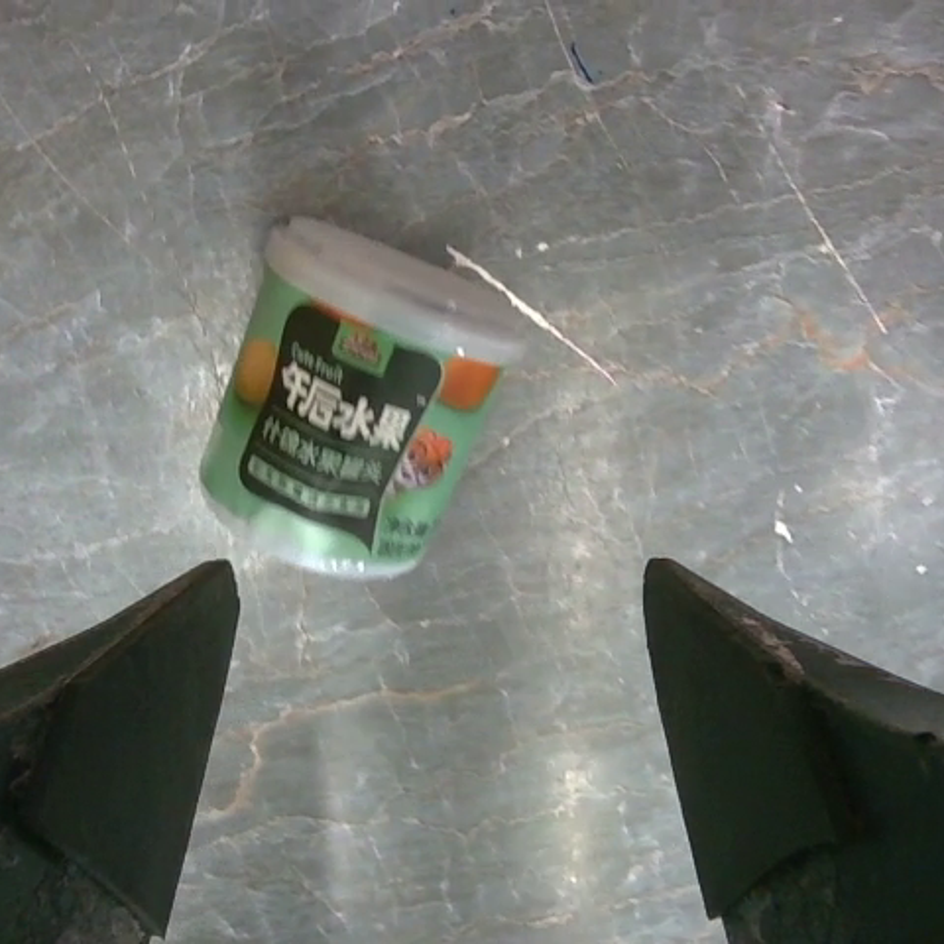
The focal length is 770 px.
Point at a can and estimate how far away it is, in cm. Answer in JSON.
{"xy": [372, 358], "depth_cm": 16.5}
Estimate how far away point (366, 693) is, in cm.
27.0
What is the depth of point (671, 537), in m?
0.262
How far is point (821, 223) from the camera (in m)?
0.232
